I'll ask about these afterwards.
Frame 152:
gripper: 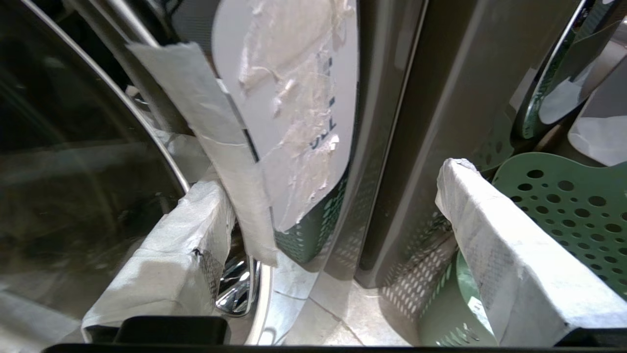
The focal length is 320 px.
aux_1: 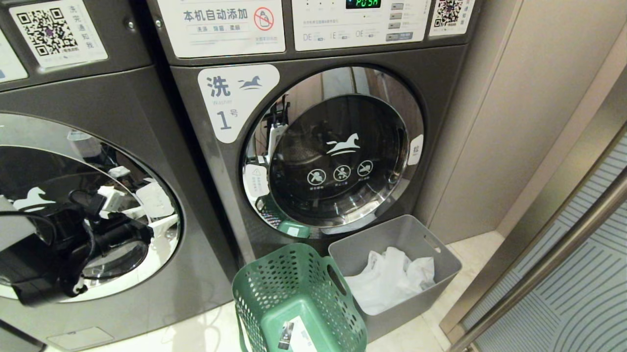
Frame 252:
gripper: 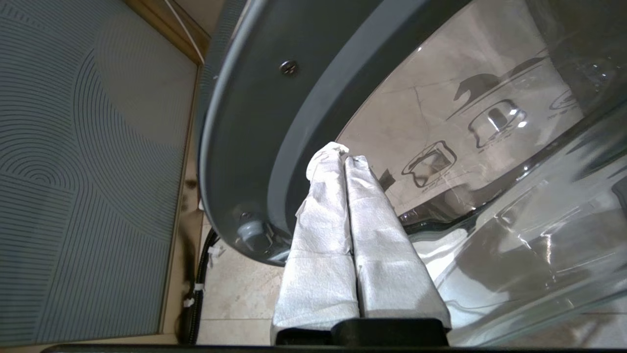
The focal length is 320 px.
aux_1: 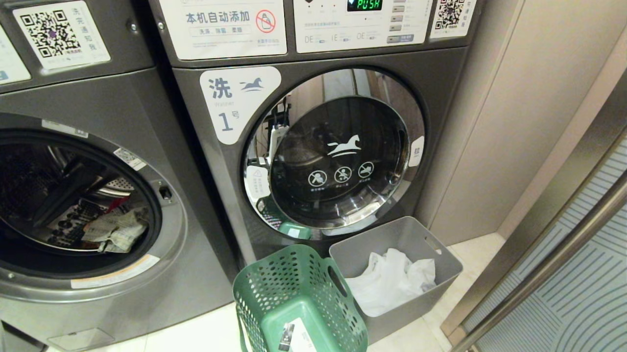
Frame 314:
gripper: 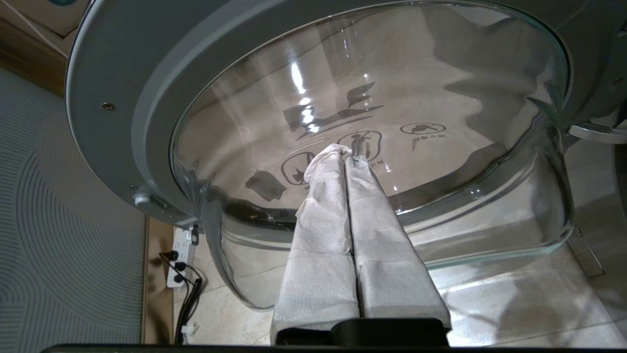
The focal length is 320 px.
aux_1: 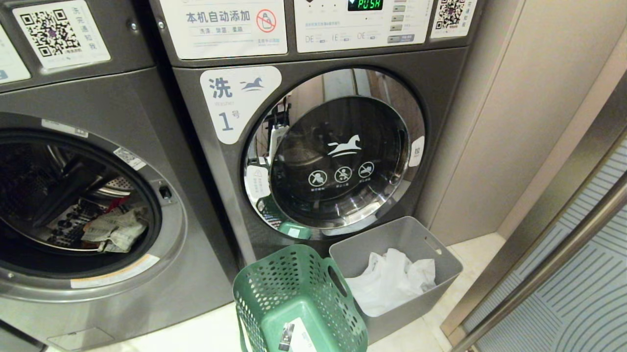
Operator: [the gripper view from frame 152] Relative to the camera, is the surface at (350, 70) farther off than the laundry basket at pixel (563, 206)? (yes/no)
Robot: no
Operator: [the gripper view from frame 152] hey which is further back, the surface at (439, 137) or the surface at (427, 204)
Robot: the surface at (427, 204)
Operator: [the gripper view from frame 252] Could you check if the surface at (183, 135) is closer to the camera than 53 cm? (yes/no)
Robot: no
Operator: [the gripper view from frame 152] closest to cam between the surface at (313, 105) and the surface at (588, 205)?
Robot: the surface at (313, 105)
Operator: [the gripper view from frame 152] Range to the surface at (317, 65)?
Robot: 8.9 cm
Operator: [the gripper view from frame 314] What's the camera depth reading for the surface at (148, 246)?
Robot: 127.0 cm
